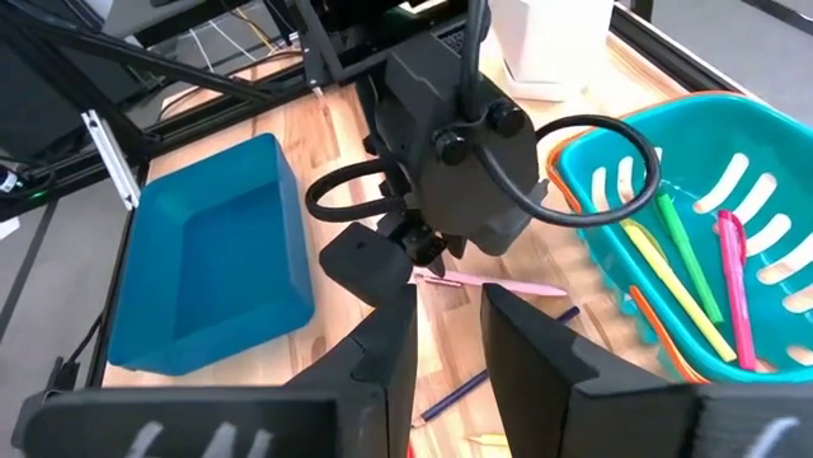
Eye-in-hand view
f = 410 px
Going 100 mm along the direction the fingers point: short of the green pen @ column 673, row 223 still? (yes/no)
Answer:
yes
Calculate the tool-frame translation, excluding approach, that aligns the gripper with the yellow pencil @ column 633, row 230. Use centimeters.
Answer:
right by 19.0 cm, then down by 7.8 cm
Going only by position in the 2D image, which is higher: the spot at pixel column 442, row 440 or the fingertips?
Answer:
the fingertips
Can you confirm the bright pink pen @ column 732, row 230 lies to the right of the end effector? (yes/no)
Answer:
yes
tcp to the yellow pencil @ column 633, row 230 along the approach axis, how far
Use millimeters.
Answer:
roughly 256 mm
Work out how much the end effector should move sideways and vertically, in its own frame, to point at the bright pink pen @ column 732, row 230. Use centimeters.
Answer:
right by 26.0 cm, then down by 6.8 cm
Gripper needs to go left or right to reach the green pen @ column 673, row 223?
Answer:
right
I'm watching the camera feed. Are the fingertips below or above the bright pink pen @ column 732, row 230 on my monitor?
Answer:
below
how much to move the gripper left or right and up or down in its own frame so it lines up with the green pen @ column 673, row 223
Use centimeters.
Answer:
right by 22.4 cm, then down by 6.9 cm
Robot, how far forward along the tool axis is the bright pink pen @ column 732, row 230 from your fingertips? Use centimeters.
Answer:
roughly 22.9 cm
